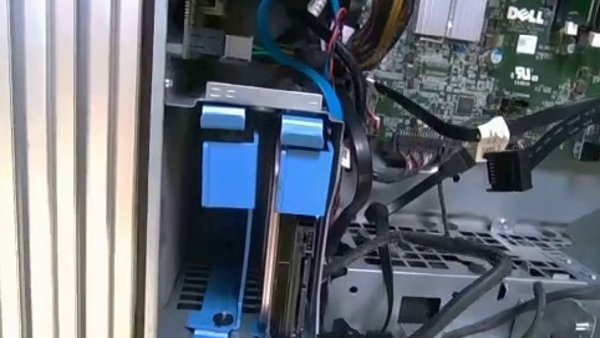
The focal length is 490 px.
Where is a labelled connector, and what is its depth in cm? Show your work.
Pixel: (508, 166)
Endpoints: (488, 172), (530, 169)
Apparent span = √((530 - 488)² + (172 - 169)²) = 42 px
Real span ≈ 1.5 cm
Distance = focal length × real span / apparent span = 490 × 1.5 / 42 = 17.5 cm
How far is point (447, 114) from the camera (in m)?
0.335
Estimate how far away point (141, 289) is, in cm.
18.8
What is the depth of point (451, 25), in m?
0.311
